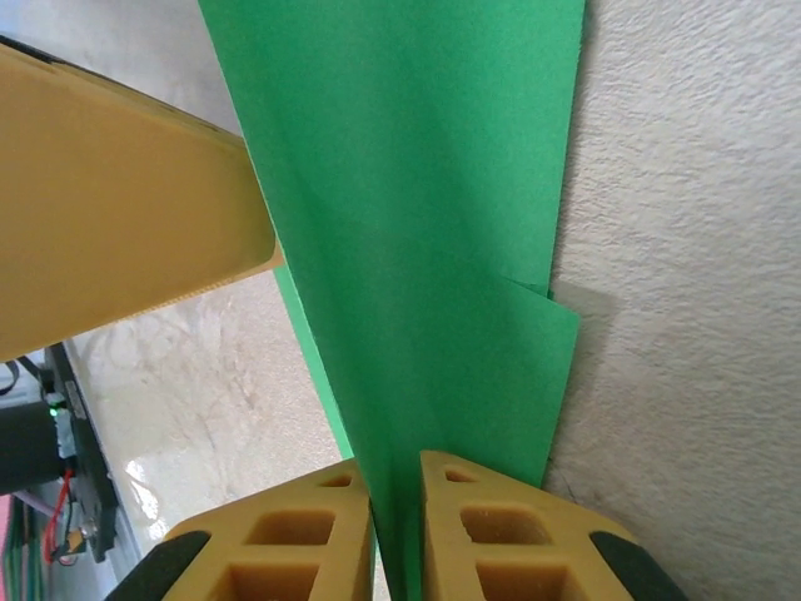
[request] How far is the green paper seen at (404, 124) from where the fingertips are? Tell me briefly.
[reply] Approximately 6.5 centimeters.
